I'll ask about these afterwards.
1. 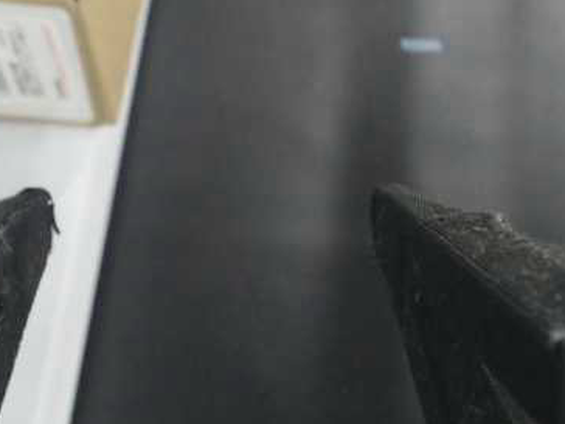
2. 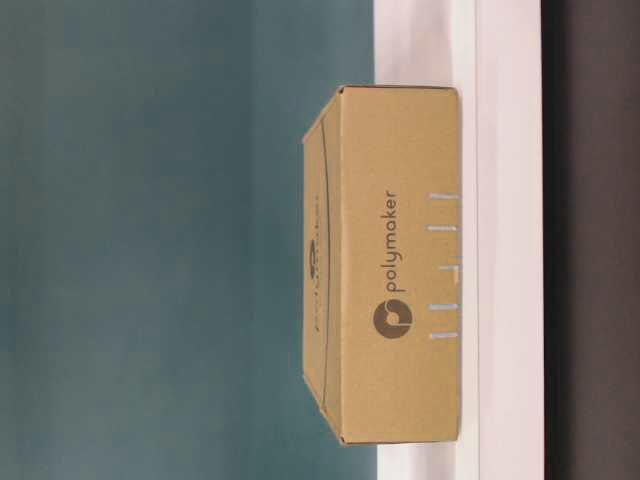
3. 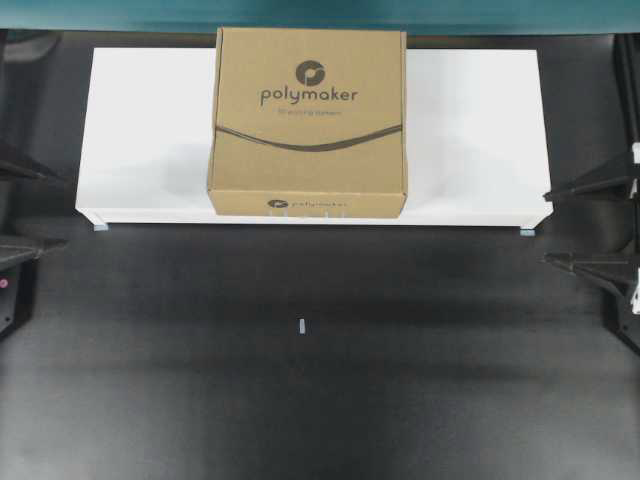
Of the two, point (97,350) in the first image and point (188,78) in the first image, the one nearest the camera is point (97,350) in the first image.
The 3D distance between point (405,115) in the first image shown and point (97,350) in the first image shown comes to 5.9 in.
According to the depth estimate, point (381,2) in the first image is 16.4 in from the camera.
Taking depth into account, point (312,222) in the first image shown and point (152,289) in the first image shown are 2.5 in apart.
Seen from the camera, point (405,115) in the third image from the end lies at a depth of 15.3 in.
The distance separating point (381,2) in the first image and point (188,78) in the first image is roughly 3.5 in.
